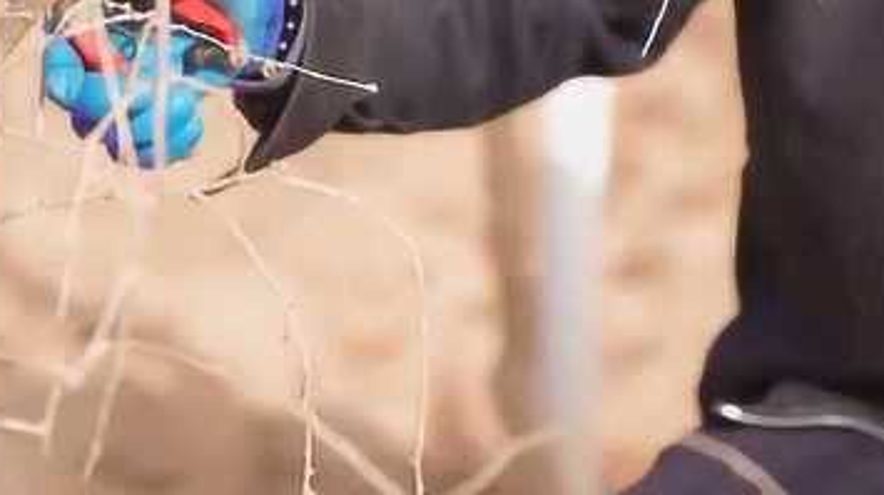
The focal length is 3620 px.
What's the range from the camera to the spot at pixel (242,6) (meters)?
1.904 m.
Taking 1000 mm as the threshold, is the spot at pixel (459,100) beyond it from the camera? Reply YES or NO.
YES.
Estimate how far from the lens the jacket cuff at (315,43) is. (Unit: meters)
1.924 m.
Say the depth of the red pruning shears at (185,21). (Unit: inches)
74.1 in.
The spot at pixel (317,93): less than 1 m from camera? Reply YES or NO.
NO.
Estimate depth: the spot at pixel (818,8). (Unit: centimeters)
201.5 cm.
